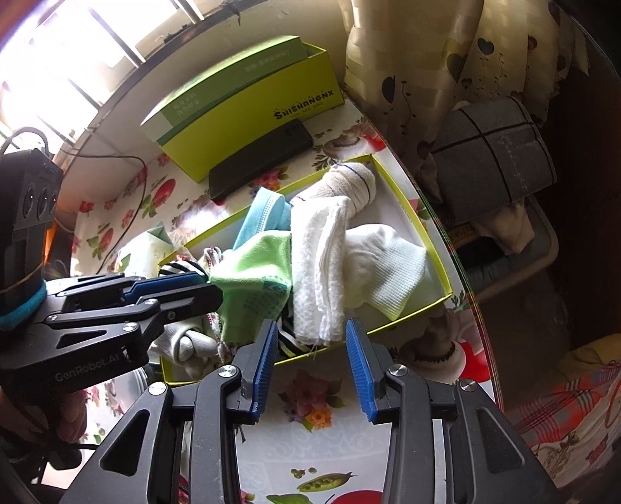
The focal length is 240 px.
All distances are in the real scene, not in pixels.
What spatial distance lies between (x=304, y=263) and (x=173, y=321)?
9.4 centimetres

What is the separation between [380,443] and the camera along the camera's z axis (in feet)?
0.489

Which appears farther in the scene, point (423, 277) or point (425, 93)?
point (425, 93)

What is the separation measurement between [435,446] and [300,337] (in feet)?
0.490

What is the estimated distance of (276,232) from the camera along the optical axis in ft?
0.597

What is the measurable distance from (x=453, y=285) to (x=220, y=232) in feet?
0.764

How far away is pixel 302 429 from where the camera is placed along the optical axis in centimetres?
17.4

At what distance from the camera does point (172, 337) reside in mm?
182

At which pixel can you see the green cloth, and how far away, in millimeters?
(255, 279), 170 millimeters

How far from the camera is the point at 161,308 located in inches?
4.26

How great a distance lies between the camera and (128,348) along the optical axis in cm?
7.3

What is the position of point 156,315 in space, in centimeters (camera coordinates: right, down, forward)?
(-7.8, 2.6, 10.0)

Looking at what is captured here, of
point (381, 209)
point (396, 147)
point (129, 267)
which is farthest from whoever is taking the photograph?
point (396, 147)

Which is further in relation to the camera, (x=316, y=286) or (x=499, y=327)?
(x=499, y=327)

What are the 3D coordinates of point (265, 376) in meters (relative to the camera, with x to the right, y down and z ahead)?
(-0.017, 0.044, 0.084)

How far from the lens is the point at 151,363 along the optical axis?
22.0 centimetres

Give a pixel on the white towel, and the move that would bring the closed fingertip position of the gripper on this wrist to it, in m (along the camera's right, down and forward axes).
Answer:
(318,271), offset (0.005, -0.031, 0.027)

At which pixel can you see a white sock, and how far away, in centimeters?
(388, 264), 16.8 centimeters

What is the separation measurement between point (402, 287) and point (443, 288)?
0.035 m

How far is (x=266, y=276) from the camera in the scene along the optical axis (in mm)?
175
